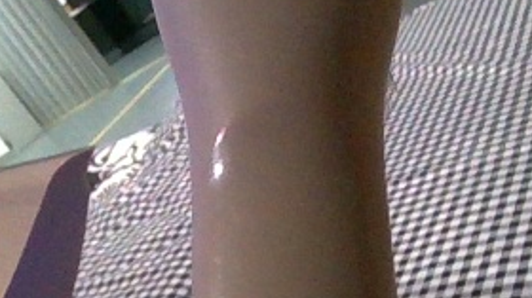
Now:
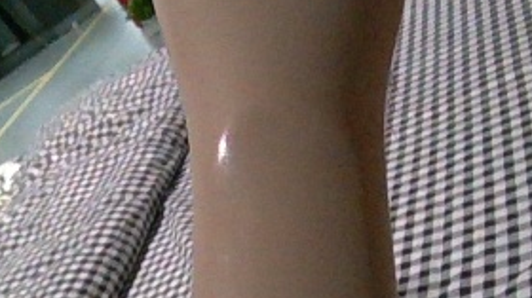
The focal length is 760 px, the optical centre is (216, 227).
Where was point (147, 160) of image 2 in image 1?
hidden
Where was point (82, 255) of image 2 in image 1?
hidden
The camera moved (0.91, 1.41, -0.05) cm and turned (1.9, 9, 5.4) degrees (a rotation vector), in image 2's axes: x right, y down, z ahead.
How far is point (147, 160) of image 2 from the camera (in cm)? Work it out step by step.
Same point in image 1: hidden, so can't triangulate
Depth: about 123.5 cm
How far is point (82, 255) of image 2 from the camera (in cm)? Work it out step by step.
Same point in image 1: hidden, so can't triangulate
Depth: about 108.4 cm
